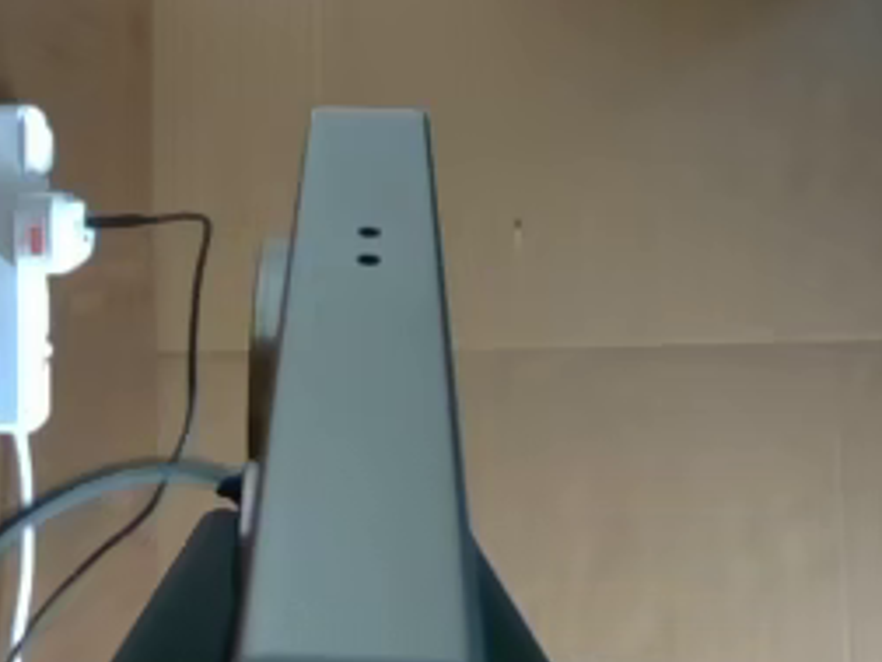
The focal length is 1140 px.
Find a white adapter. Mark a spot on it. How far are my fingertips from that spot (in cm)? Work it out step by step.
Where the fingertips would meet: at (321, 572), depth: about 9.5 cm
White adapter: at (33, 218), depth: about 70.7 cm
Ahead = object depth - fingertip depth = 70.7 - 9.5 = 61.2 cm
Right of the fingertips: about -18.5 cm
Down from the fingertips: about -0.3 cm
Distance = sqrt(ahead^2 + right^2 + down^2) = sqrt(61.2^2 + (-18.5)^2 + (-0.3)^2) = 63.9 cm
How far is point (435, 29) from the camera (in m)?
1.12
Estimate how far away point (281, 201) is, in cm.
113.5
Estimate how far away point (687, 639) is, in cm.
103.8
